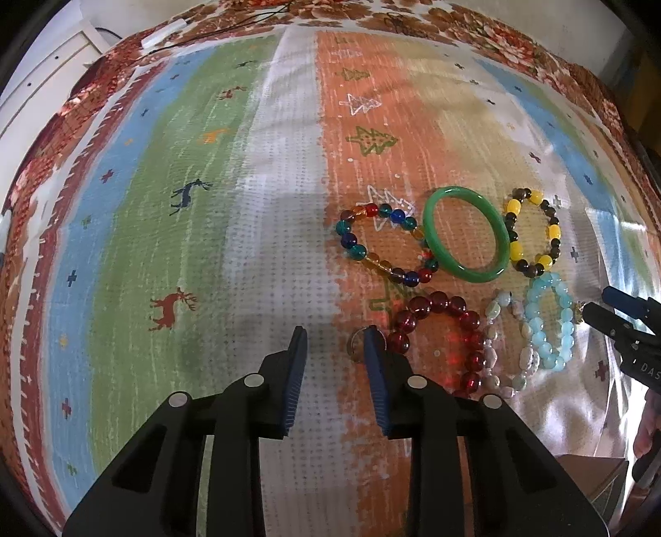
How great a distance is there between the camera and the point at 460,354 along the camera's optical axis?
0.133 m

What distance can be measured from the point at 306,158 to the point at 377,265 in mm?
100

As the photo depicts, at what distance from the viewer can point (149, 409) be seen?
10.6 centimetres

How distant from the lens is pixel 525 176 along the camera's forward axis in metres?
0.185

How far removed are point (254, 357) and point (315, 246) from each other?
73 mm

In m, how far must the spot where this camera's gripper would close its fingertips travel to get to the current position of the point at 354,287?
0.031

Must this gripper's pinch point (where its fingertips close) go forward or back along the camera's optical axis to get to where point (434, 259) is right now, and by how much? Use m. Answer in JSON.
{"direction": "forward", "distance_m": 0.023}

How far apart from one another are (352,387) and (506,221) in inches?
6.53

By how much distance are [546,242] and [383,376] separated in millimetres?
194

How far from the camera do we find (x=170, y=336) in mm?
124

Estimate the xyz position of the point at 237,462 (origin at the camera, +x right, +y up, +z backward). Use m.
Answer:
(-0.021, -0.041, -0.041)

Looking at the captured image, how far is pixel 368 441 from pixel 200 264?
0.139m

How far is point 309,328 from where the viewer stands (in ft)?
0.434

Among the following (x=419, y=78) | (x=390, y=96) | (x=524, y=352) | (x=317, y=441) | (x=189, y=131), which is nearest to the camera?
(x=317, y=441)

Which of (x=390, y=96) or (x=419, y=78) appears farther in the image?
(x=419, y=78)

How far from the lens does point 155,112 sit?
8.24 inches

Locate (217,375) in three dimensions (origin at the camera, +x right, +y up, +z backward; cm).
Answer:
(-6.3, -5.5, -11.8)

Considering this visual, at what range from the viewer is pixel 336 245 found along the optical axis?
0.153 meters

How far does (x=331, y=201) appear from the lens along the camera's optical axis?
165 millimetres

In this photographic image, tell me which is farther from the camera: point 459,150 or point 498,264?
point 459,150

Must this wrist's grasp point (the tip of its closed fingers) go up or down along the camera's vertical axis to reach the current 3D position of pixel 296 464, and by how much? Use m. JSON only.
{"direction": "down", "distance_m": 0.065}

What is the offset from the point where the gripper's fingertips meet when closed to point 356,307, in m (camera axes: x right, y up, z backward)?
(0.012, 0.015, -0.009)

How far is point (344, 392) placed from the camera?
121 mm

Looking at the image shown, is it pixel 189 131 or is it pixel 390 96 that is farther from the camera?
pixel 390 96

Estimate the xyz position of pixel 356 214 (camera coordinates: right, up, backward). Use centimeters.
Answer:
(1.4, 3.8, -16.1)

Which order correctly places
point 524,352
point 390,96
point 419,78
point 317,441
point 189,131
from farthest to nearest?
point 419,78 → point 390,96 → point 189,131 → point 524,352 → point 317,441
